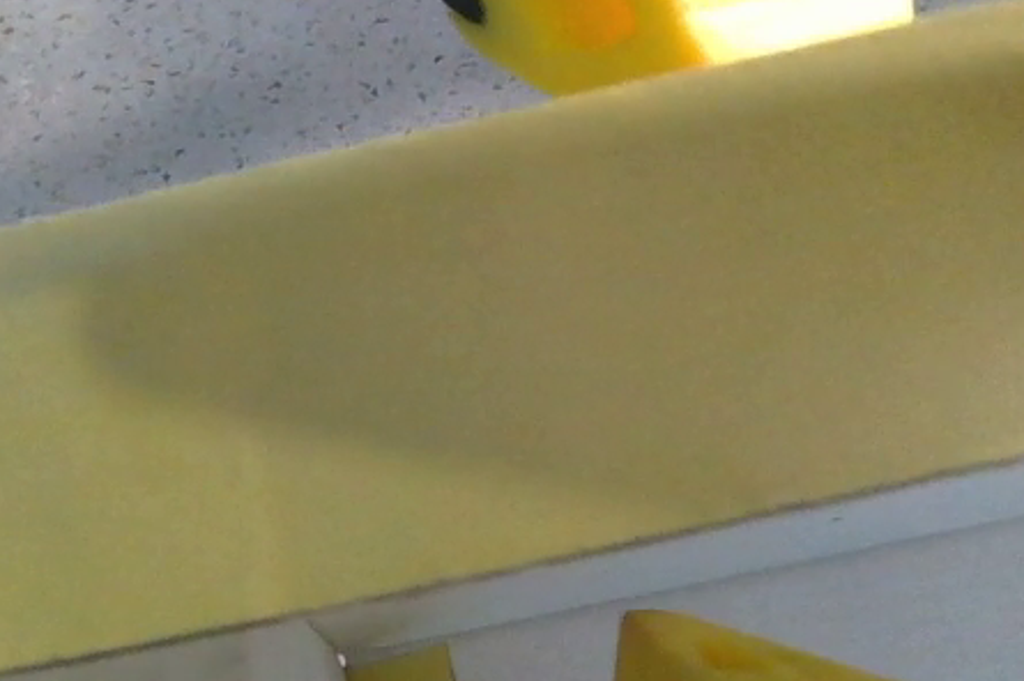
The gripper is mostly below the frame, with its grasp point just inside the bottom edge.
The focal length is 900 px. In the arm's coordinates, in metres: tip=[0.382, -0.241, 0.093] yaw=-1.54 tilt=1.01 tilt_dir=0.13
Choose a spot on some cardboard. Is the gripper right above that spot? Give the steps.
Cardboard: at (730, 320)
Where the gripper would land: (417, 661)
Error right in the image ≈ 0.025 m
Error up in the image ≈ 0.009 m
Image right, in the arm's axes = (cos(yaw), sin(yaw)) = (cos(-1.54), sin(-1.54)) = (0.031, -1.000)
Image up, in the arm's axes = (-sin(yaw), cos(yaw)) = (1.000, 0.031)
Move = error right * image right + error up * image up = 0.025 * (0.031, -1.000) + 0.009 * (1.000, 0.031) = (0.010, -0.025) m
New position = tip + move = (0.382, -0.241) + (0.010, -0.025) = (0.392, -0.266) m
Length of the move = sqrt(0.010^2 + (-0.025)^2) = 0.027 m
Lined up (within 0.02 m)? 0.027 >= 0.02, so no
